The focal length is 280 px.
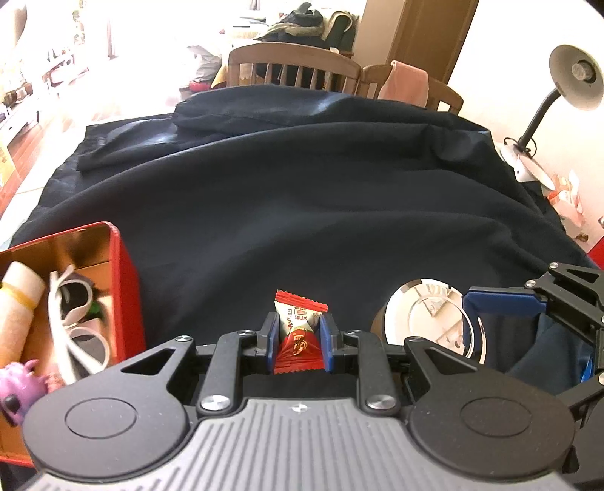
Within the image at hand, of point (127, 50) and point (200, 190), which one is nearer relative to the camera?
point (200, 190)

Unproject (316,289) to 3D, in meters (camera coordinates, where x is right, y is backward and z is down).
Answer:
(0.016, -0.253, 0.033)

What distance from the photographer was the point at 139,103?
2.047m

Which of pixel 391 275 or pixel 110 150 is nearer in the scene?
pixel 391 275

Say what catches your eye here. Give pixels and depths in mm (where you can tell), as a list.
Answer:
- pink cloth (410, 81): 835 mm
- desk lamp (566, 87)
- dark blue cloth (302, 196): 313 mm
- pale roll (17, 295)
- purple toy (17, 389)
- red tin box (125, 287): 182 mm

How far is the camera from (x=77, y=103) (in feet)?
6.623

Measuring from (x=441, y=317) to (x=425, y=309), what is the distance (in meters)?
0.012

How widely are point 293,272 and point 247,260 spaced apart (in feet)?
0.140

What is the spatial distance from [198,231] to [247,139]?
11.9 cm

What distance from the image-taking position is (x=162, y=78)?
240.0cm

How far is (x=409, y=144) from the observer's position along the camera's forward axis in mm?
393

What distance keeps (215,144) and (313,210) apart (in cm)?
13.0

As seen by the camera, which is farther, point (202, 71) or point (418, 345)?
point (202, 71)

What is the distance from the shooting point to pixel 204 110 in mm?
366

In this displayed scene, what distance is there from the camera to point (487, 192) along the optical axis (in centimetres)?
36.5

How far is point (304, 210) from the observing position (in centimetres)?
29.2

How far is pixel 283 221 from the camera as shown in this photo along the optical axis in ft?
0.901

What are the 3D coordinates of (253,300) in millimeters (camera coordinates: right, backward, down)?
(-39, -236, 41)
